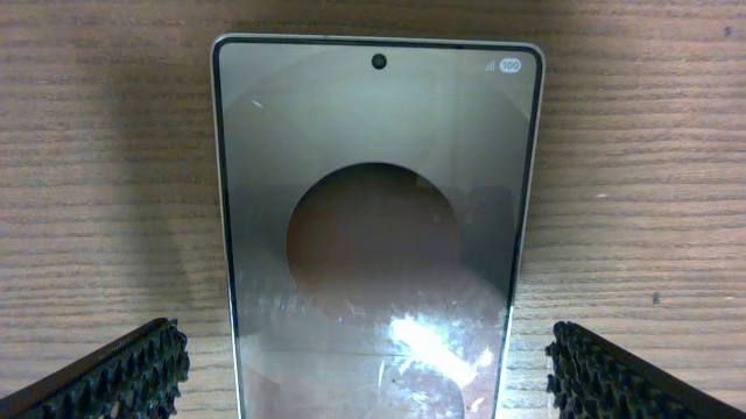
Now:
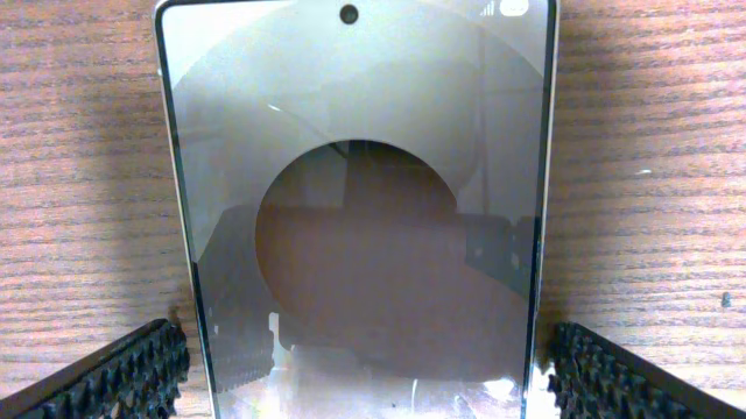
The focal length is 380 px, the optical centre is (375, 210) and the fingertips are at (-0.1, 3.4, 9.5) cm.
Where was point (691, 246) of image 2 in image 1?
[633, 255]
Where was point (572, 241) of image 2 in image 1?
[542, 248]
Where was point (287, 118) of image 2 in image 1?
[322, 139]
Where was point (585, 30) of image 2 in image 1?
[562, 82]
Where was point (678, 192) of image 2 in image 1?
[626, 213]
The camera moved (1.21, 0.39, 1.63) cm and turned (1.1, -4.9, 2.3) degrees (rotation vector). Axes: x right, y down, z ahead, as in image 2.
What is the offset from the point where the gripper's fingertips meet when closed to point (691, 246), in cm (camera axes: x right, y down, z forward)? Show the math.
In image 1: (633, 255)
Lens distortion: small
With the camera's turn undone = (633, 255) rotated by (-1.1, 4.9, -2.3) degrees = (686, 254)
Parallax in y = 254 − 246 = 8 px, too small to triangulate
Estimated depth ≈ 8.9 cm
Right of the camera = (x − centre x) × depth ÷ focal length = (691 − 375) × 8.9 ÷ 380 = 7.4 cm
Down from the camera = (y − centre y) × depth ÷ focal length = (246 − 210) × 8.9 ÷ 380 = 0.8 cm
Offset = (right, down, depth) − fingertips = (7.4, 0.8, 8.9) − (-0.1, 3.4, 9.5) = (7.5, -2.6, -0.6) cm
Would closing now pinch that exact spot? no
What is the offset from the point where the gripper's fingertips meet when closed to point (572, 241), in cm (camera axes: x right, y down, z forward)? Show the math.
In image 1: (542, 248)
Lens distortion: small
With the camera's turn undone = (542, 248) rotated by (-1.1, 4.9, -2.3) degrees = (584, 249)
Parallax in x = 584 − 572 = 12 px
Pixels from centre = 584 − 375 = 209 px
Depth = (focal length × move right − pixels from centre × move ahead) ÷ parallax = (380 × 1.21 − 209 × 1.63) ÷ 12 = (459.8 − 340.67) ÷ 12 = 119.13 ÷ 12 = 9.9 cm
Right of the camera = (x − centre x) × depth ÷ focal length = (572 − 375) × 9.9 ÷ 380 = 5.1 cm
Down from the camera = (y − centre y) × depth ÷ focal length = (241 − 210) × 9.9 ÷ 380 = 0.8 cm
Offset = (right, down, depth) − fingertips = (5.1, 0.8, 9.9) − (-0.1, 3.4, 9.5) = (5.2, -2.6, 0.4) cm
Would closing now pinch that exact spot? no
